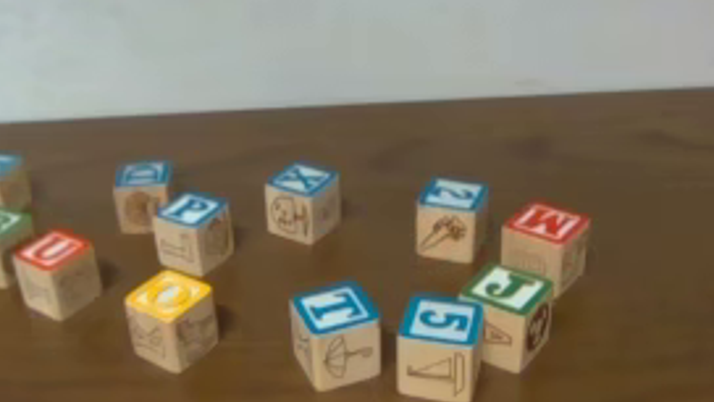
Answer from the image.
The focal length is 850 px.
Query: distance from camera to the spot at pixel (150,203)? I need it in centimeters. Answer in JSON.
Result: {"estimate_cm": 46.5}
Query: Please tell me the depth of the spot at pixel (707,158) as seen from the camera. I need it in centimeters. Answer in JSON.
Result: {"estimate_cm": 52.3}
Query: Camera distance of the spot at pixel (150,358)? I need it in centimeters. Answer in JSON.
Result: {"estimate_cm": 37.2}
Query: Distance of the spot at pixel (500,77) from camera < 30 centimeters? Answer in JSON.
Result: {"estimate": false}
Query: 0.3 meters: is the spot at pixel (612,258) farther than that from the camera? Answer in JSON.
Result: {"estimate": true}
